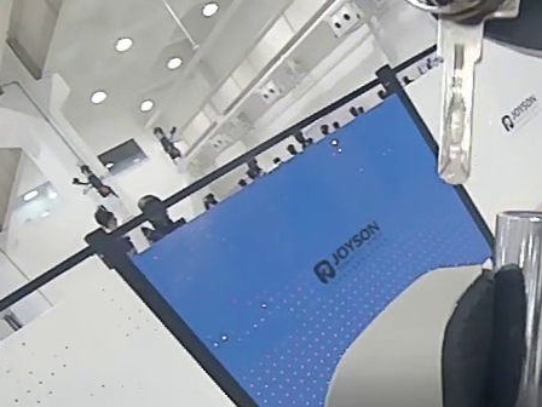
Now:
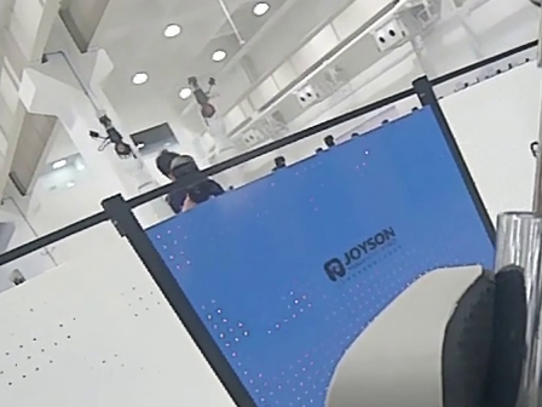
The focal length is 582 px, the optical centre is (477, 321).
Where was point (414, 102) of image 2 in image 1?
[380, 91]
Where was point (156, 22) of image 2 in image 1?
[107, 37]
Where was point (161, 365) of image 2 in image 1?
[167, 388]
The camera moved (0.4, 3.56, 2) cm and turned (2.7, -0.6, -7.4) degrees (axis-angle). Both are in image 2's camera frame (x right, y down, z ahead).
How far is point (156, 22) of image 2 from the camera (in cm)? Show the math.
In image 1: (107, 37)
Lens distortion: too large to triangulate
Depth by eye ≈ 548.8 cm
